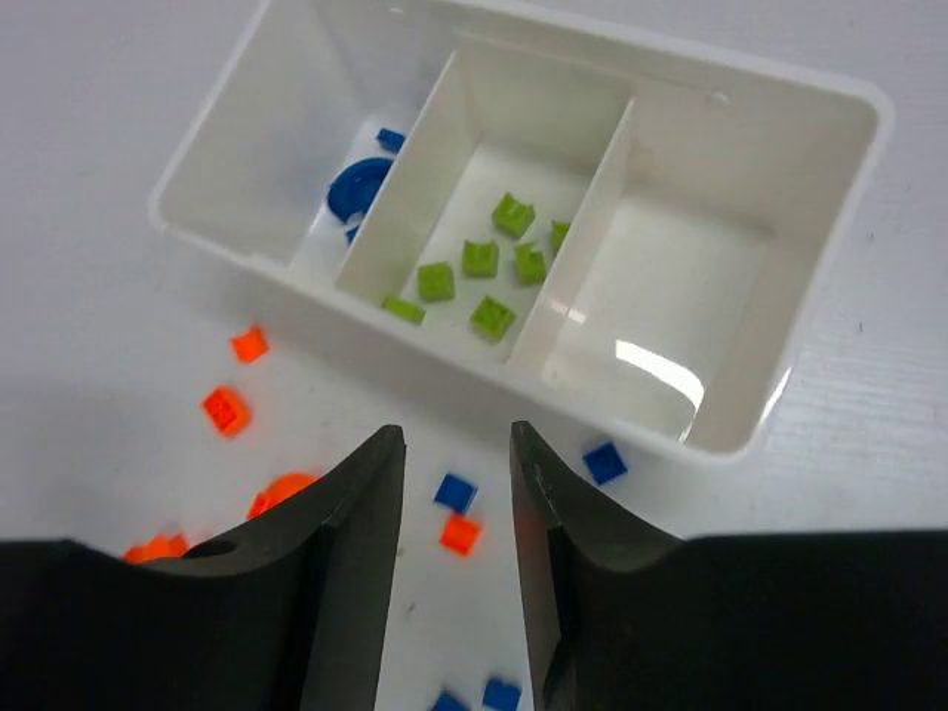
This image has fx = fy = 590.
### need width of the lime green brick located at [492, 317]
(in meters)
roughly 0.018 meters

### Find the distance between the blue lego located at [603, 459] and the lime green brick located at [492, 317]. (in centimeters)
roughly 8.6 centimeters

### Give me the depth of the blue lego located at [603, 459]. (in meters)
roughly 0.272 meters

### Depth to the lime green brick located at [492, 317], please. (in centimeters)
roughly 29.0 centimeters

